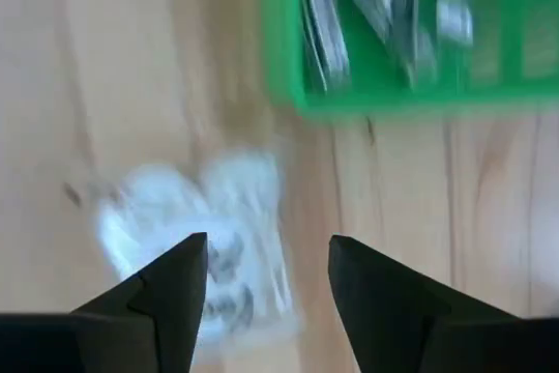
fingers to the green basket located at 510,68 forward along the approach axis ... 94 millimeters
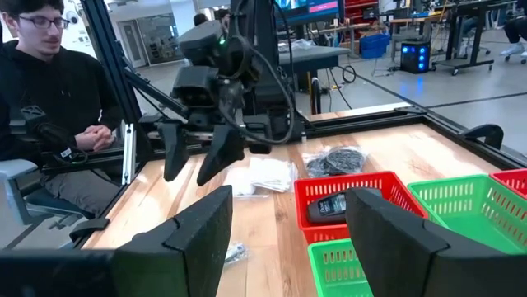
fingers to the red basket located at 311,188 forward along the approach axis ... 275 millimeters
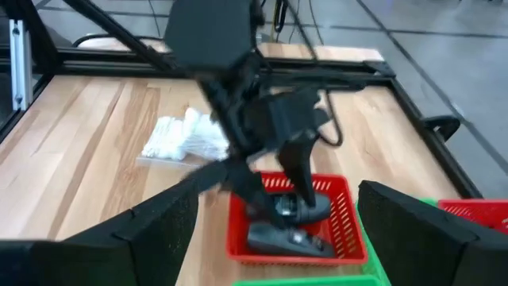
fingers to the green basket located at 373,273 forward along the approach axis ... 110 millimeters
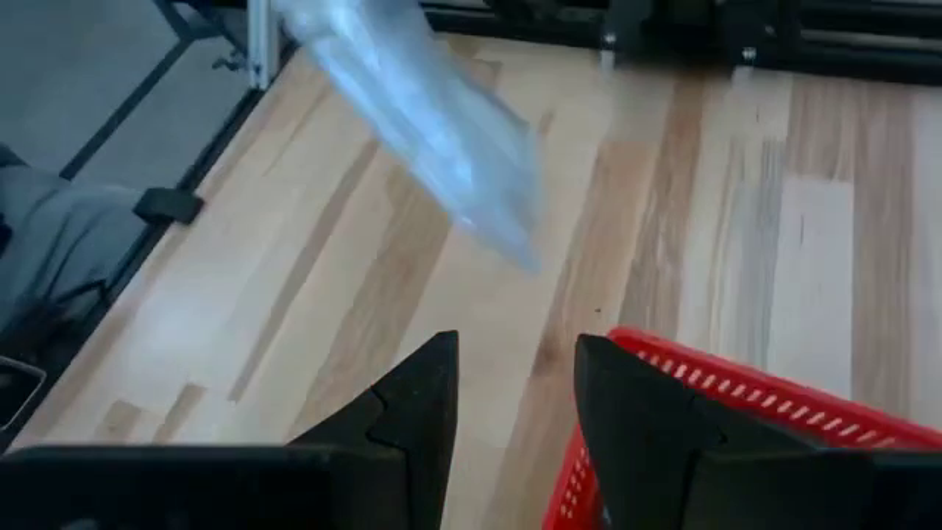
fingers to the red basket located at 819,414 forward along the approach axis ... 90 millimeters
